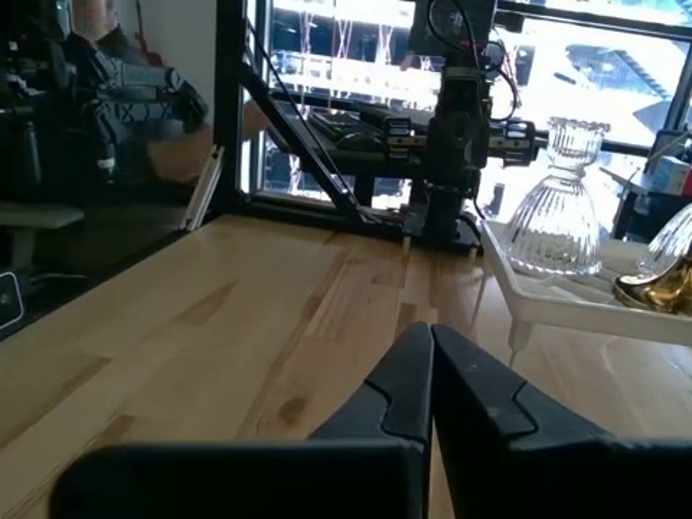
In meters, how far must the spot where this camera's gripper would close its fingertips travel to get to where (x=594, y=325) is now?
0.15

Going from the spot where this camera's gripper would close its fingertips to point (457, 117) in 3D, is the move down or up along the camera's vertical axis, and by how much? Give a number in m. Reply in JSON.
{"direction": "up", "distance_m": 0.189}

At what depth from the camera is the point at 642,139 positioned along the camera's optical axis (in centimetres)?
324.6

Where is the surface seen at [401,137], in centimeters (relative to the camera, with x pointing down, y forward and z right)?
(-15.5, 59.1, 7.2)

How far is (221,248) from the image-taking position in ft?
2.14

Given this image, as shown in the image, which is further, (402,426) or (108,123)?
(108,123)

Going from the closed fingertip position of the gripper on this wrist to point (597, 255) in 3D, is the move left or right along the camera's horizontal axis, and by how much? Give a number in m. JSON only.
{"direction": "right", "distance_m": 0.144}

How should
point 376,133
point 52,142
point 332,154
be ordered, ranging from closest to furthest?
point 52,142, point 332,154, point 376,133

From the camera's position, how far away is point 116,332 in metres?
0.44

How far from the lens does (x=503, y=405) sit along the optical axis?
65 millimetres

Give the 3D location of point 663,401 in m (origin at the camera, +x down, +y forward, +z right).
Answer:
(0.134, 0.412, 0.300)

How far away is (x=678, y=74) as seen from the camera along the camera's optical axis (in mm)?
3073

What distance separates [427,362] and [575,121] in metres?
0.26

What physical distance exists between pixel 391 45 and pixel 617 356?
3.09m

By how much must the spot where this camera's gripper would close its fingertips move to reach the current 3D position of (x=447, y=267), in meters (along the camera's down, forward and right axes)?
(-0.007, 0.571, 0.129)

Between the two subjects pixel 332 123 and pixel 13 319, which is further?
pixel 332 123

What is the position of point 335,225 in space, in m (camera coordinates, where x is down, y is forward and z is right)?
(-0.056, 0.776, -0.015)

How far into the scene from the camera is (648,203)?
2.31 meters

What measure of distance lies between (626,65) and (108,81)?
3.52 meters

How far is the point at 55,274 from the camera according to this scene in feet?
1.59

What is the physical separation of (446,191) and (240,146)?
1.106 feet

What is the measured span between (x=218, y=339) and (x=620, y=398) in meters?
0.38

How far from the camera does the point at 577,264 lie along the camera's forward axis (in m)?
0.28

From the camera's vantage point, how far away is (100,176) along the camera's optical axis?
83.1 cm

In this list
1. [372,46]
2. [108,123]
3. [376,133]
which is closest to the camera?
[108,123]

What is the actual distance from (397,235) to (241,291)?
307mm
